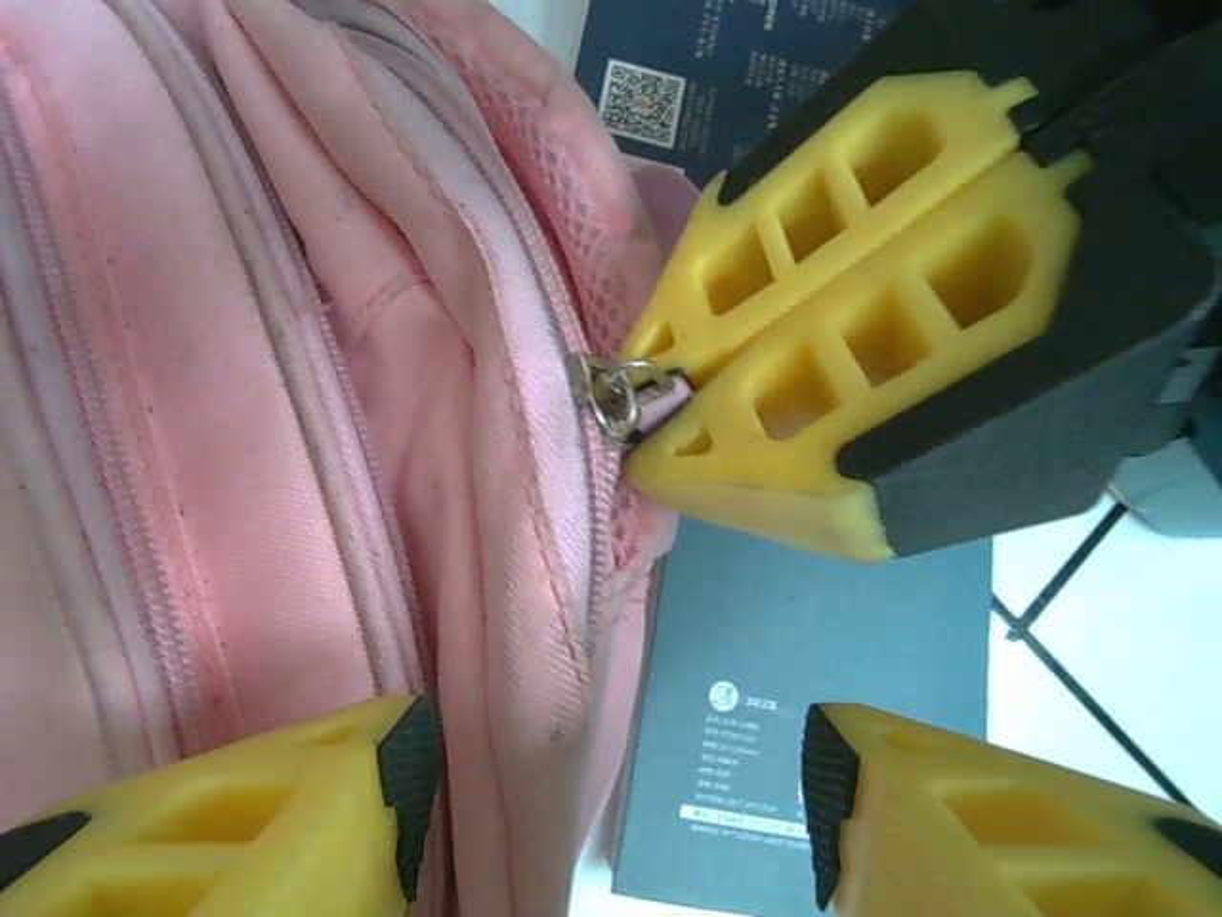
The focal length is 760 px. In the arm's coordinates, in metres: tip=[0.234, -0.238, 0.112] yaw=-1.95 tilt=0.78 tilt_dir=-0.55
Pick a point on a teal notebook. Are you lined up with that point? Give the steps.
Teal notebook: pixel (821, 669)
Where the gripper would land, going straight down: (615, 737)
Offset right in the picture ≈ 0.072 m
Offset up in the picture ≈ 0.012 m
Picture right, in the arm's axes = (cos(yaw), sin(yaw)) = (cos(-1.95), sin(-1.95)) = (-0.370, -0.929)
Picture up, in the arm's axes = (-sin(yaw), cos(yaw)) = (0.929, -0.370)
Move = offset right × picture right + offset up × picture up = 0.072 × (-0.370, -0.929) + 0.012 × (0.929, -0.370) = (-0.015, -0.071) m
New position = tip + move = (0.234, -0.238) + (-0.015, -0.071) = (0.219, -0.309) m
Length of the move = √((-0.015)² + (-0.071)²) = 0.073 m
Lined up (within 0.02 m)? 0.073 ≥ 0.02, so no
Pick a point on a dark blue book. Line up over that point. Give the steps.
Dark blue book: pixel (707, 77)
Where the gripper would land, going straight down: (615, 737)
Offset right in the picture ≈ 0.044 m
Offset up in the picture ≈ 0.191 m
Picture right, in the arm's axes = (cos(yaw), sin(yaw)) = (cos(-1.95), sin(-1.95)) = (-0.370, -0.929)
Picture up, in the arm's axes = (-sin(yaw), cos(yaw)) = (0.929, -0.370)
Move = offset right × picture right + offset up × picture up = 0.044 × (-0.370, -0.929) + 0.191 × (0.929, -0.370) = (0.161, -0.112) m
New position = tip + move = (0.234, -0.238) + (0.161, -0.112) = (0.395, -0.350) m
Length of the move = √(0.161² + (-0.112)²) = 0.196 m
Lined up before moving (within 0.02 m)? 0.196 ≥ 0.02, so no
